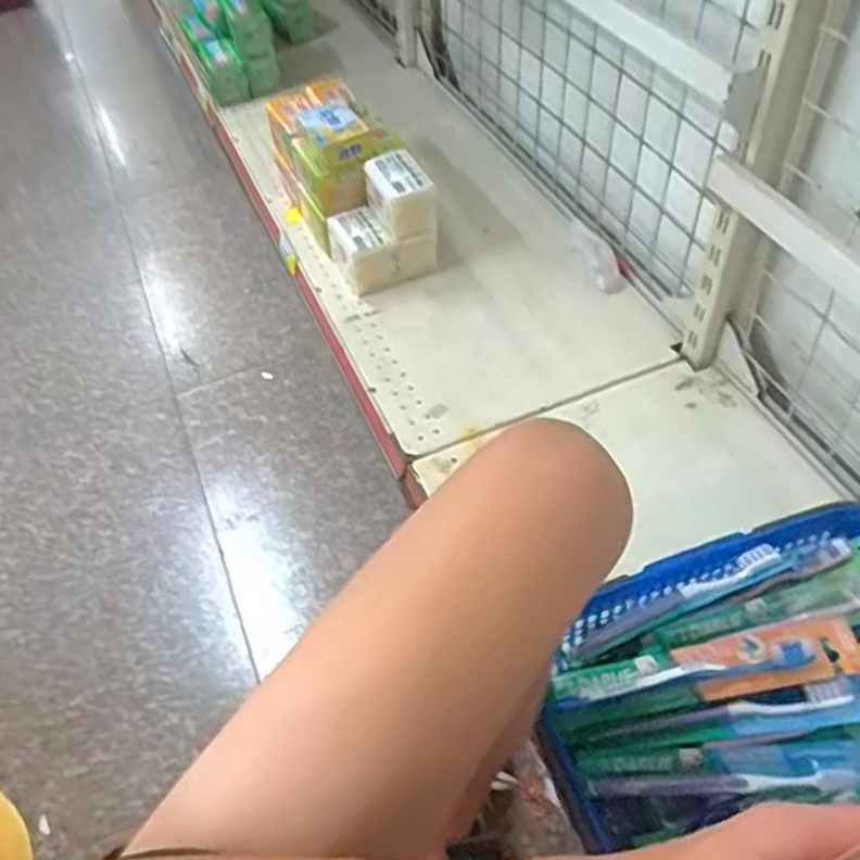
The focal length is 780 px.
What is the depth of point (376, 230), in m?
1.01
